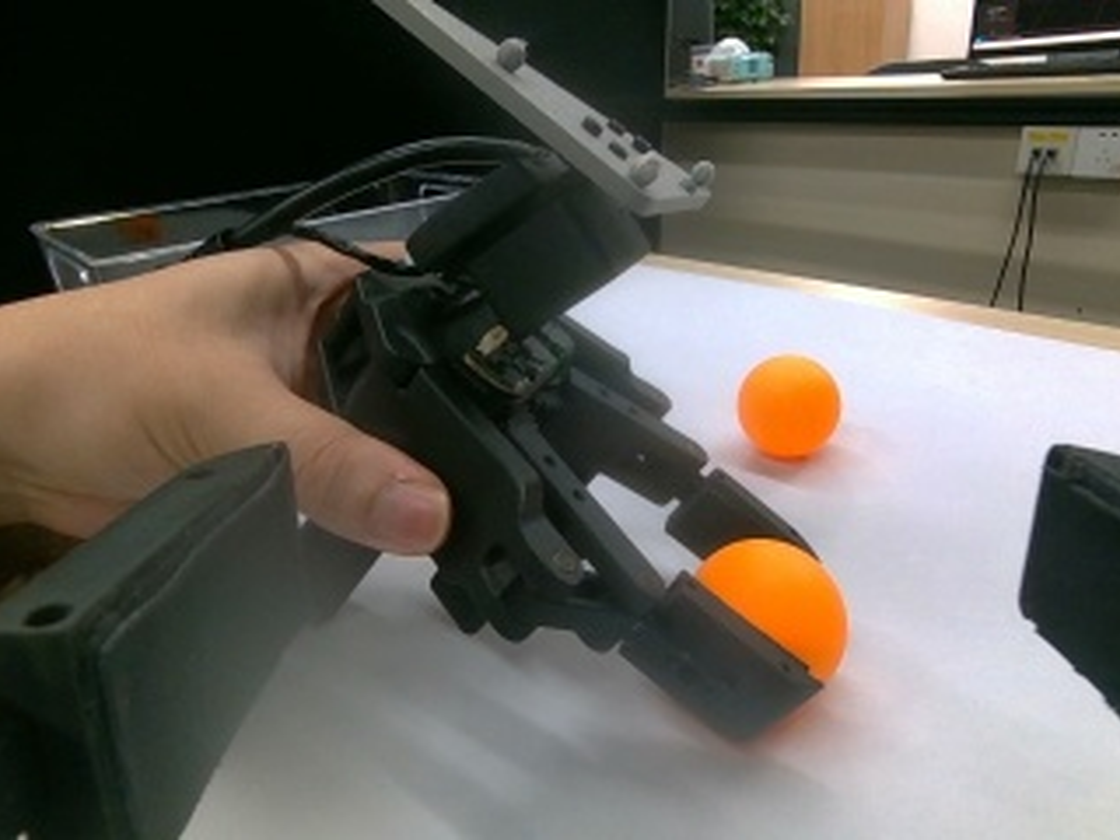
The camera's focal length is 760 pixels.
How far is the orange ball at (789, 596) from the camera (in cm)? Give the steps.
Physical span ≈ 3.4 cm
Edges: (730, 547), (845, 643)
Span in the image = sqrt((845 - 730)^2 + (643 - 547)^2) = 150 px
Distance from the camera = focal length * physical span / span in the image = 760 * 3.4 / 150 = 17.2 cm
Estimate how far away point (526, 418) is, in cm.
17.8
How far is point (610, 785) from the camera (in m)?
0.172
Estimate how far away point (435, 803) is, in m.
0.171
